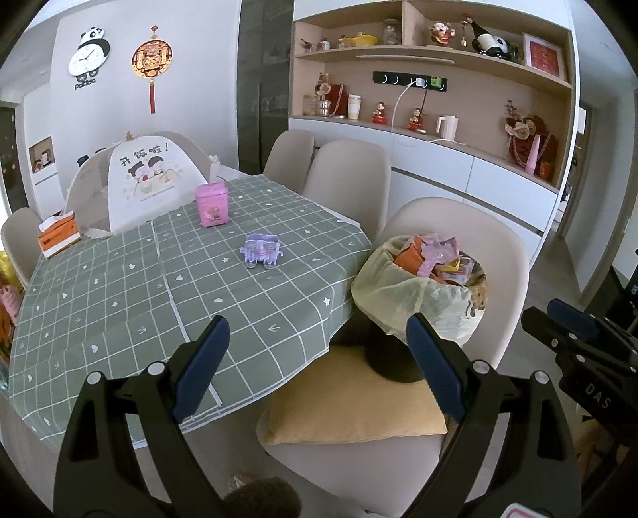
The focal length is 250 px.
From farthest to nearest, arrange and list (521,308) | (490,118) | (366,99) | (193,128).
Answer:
(193,128)
(366,99)
(490,118)
(521,308)

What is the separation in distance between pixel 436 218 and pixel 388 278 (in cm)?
22.8

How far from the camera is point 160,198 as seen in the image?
2.019 feet

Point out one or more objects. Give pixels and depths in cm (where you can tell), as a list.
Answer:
- orange tissue box (58, 235)
- pink tin (211, 203): 52.4 cm
- purple toy (261, 250): 43.0 cm
- folding food cover (144, 183): 57.9 cm
- small bin (426, 302): 34.1 cm
- green checked tablecloth (159, 279): 39.5 cm

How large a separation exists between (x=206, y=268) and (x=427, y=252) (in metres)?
0.415

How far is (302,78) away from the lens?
1408 millimetres

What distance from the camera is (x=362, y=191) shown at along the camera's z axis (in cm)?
112.2

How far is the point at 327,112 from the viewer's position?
58.64 inches

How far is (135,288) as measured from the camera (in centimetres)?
36.8

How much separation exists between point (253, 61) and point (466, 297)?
7.319 feet

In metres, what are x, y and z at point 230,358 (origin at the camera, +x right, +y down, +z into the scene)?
(-0.114, 0.137, 0.289)

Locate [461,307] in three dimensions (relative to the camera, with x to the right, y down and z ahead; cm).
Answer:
(23.6, 8.7, 34.1)

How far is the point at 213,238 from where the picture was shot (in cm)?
51.7

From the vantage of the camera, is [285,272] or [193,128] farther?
[193,128]

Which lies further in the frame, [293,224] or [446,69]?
[446,69]

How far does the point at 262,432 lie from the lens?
430 mm

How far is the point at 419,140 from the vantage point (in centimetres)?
98.2

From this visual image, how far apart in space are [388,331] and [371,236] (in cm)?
76.9
